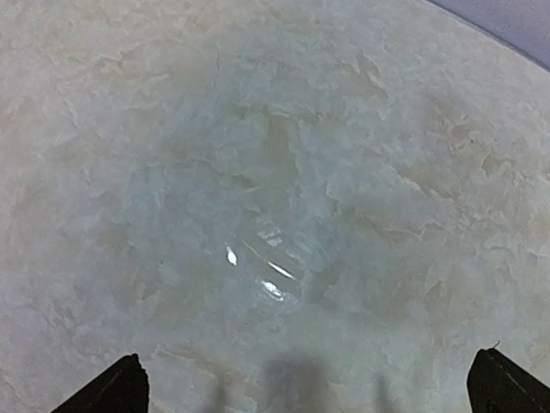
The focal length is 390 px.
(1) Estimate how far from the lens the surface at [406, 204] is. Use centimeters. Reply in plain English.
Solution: Seen from the camera, the surface at [406, 204] lies at a depth of 27.5 centimeters.
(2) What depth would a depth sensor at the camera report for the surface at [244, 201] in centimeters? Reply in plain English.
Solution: The distance between the lens and the surface at [244, 201] is 27.9 centimeters.
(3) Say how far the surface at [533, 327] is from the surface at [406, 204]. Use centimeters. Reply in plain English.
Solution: The actual distance between the surface at [533, 327] and the surface at [406, 204] is close to 14.2 centimeters.
